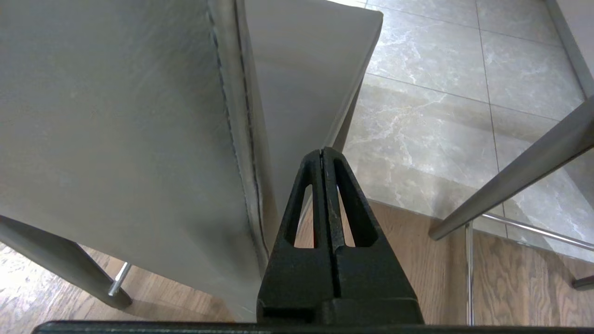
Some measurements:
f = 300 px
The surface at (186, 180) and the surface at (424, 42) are 157 cm apart.
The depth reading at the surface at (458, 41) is 145 cm.
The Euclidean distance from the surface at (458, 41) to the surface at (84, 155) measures 170 cm.
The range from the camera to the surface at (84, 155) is 13 cm.
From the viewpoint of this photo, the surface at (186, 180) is 12 cm away.
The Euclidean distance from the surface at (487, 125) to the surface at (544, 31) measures 91 cm.
